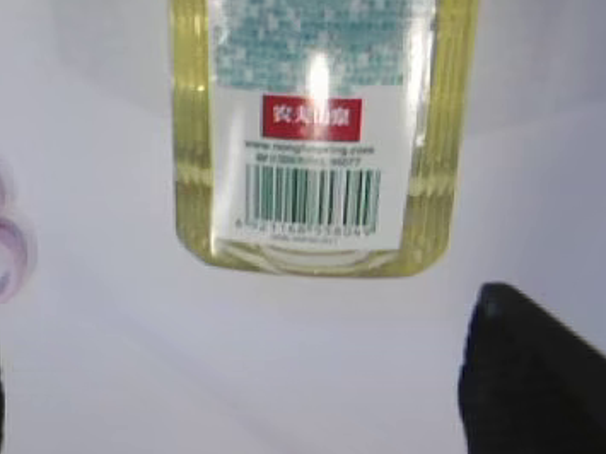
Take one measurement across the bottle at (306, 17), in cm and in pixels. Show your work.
Actual span ≈ 5.5 cm
Opposite edges: (171, 17), (475, 17)
Apparent span = 475 - 171 = 304 px
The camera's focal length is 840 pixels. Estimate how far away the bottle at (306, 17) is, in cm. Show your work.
Depth = focal length · actual span / apparent span = 840 · 5.5 / 304 = 15.2 cm
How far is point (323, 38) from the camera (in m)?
0.146
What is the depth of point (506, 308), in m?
0.108
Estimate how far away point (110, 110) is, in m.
0.225
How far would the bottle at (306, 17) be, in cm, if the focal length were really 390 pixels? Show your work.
Depth = focal length · actual span / apparent span = 390 · 5.5 / 304 = 7.1 cm
